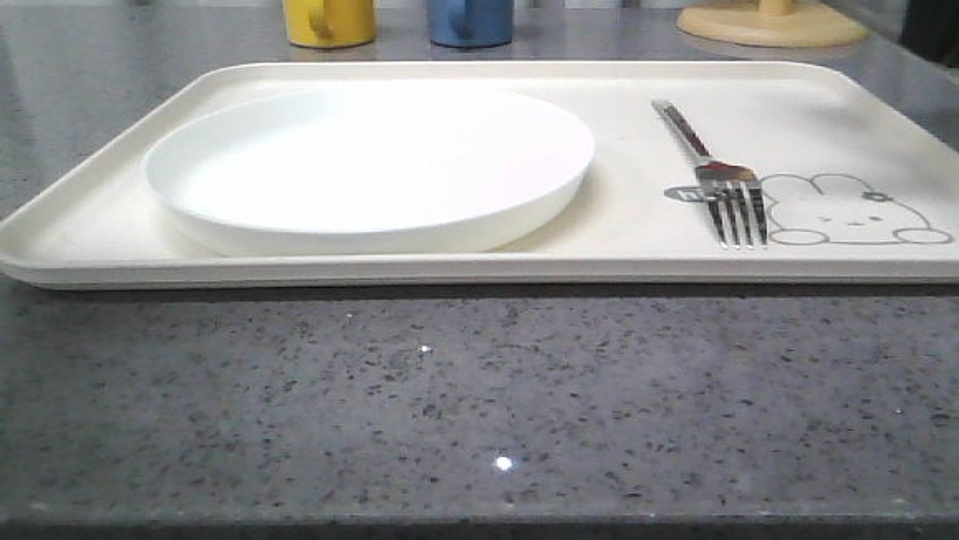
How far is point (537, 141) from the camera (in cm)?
39.6
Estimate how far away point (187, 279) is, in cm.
26.7
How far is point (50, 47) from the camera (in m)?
0.785
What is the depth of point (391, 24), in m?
0.779
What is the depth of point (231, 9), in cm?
77.7
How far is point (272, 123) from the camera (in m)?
0.401
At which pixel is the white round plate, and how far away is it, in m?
(219, 174), 0.364 m
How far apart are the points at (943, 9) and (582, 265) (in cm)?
16.0
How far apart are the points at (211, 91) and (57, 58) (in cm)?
42.3
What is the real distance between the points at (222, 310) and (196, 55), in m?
0.677
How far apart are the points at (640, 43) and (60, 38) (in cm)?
56.3
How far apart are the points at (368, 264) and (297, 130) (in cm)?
16.8
